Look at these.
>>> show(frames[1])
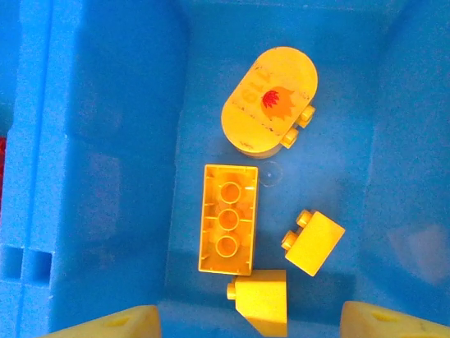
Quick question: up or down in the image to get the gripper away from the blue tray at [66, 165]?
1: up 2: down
2: down
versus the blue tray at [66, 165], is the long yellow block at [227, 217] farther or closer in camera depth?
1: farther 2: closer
1: farther
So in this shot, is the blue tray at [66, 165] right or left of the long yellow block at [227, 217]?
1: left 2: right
1: left
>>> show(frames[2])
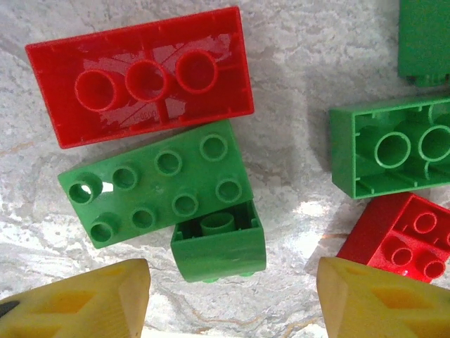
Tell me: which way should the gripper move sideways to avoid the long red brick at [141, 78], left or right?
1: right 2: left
1: right
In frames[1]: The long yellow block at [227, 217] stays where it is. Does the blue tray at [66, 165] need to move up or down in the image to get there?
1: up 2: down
2: down
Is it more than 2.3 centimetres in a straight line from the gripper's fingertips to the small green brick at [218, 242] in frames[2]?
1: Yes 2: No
2: No
